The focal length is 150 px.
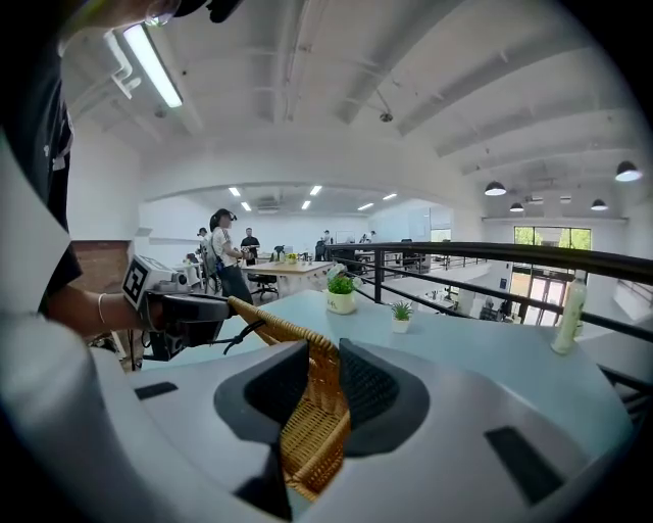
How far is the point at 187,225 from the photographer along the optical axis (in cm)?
325.7

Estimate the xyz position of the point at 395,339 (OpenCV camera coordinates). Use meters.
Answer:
(0.195, 0.210, 0.388)

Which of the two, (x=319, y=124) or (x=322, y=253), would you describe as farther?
(x=322, y=253)

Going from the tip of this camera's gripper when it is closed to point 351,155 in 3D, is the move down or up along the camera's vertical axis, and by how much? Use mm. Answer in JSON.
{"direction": "up", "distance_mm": 2192}

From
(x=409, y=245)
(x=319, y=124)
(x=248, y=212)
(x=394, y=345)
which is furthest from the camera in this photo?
(x=248, y=212)

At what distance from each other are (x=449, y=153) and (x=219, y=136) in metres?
5.17

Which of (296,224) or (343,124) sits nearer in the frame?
(343,124)

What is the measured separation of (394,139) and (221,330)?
14.513 feet

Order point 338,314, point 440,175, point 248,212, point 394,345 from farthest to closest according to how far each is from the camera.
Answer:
point 248,212, point 440,175, point 338,314, point 394,345

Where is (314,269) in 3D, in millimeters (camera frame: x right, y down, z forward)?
(-135, 51, 1844)

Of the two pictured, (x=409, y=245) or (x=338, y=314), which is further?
(x=409, y=245)

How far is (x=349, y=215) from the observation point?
209.80 inches

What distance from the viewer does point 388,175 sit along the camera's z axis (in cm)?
292.2

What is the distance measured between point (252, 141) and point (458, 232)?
6.00m

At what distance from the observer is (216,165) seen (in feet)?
6.46

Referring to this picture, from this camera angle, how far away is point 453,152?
278.9 cm

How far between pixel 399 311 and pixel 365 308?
0.19 m

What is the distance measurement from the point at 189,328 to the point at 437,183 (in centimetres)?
507.9

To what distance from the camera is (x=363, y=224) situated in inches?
213.58

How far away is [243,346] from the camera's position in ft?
1.24

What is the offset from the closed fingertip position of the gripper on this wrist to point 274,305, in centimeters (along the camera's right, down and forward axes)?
(-22.7, 13.5, 57.1)

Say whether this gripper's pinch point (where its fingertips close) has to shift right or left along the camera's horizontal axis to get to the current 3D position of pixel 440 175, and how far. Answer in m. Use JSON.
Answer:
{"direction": "right", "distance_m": 3.192}

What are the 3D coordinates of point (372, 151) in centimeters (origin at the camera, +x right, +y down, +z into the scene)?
(98.9, -238.9, 275.7)

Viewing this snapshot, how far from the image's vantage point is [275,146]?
221.7cm

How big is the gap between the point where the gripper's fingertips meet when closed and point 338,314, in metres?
0.49

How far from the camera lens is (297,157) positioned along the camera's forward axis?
2355mm

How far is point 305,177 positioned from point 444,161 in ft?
13.81
